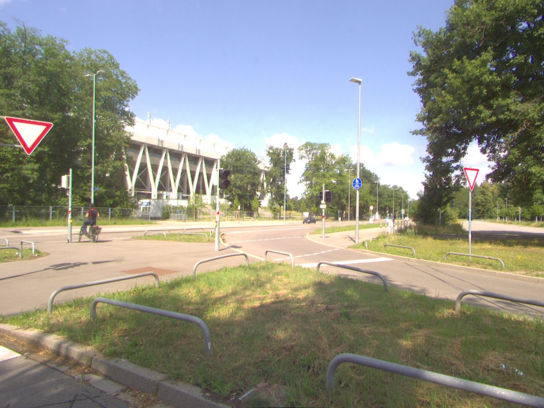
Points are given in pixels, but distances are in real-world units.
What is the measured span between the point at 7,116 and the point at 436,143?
17440 millimetres

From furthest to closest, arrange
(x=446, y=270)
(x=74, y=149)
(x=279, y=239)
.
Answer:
1. (x=74, y=149)
2. (x=279, y=239)
3. (x=446, y=270)

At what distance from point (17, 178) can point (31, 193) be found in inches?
137

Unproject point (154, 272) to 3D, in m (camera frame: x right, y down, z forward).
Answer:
(-2.90, 1.64, 8.38)

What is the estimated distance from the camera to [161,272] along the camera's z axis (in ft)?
27.6

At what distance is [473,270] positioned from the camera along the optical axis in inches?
369

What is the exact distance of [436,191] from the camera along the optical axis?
30742mm

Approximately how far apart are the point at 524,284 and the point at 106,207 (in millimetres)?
48233

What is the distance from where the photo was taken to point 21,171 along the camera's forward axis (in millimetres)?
38705

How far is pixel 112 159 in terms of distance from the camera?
45290mm

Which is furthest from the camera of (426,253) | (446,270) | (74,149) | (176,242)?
(74,149)

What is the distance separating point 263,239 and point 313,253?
8.23 meters

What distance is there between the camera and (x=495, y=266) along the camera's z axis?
30.8ft

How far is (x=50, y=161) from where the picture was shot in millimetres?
41499

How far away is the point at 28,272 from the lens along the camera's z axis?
811 centimetres

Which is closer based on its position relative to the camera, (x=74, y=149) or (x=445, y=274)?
(x=445, y=274)

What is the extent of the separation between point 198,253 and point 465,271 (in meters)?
8.81

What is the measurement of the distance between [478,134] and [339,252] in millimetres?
10882

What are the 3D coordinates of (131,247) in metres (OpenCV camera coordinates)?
(-5.62, 1.69, 13.58)

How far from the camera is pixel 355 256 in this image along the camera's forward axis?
12931 mm

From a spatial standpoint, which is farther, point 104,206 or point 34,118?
point 104,206

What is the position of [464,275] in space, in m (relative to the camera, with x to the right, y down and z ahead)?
(5.21, 1.86, 8.78)

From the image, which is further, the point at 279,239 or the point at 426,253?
the point at 279,239
